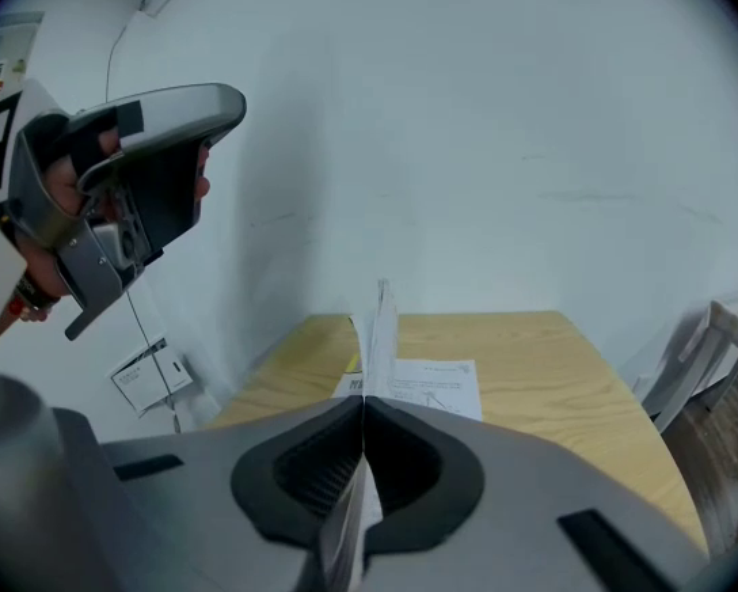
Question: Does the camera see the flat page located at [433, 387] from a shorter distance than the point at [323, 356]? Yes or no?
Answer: yes

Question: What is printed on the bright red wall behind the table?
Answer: The wall isn't red; it's pale bluish-white.

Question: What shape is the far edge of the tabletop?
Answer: The far edge of the tabletop is straight.

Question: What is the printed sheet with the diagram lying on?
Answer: The wooden table.

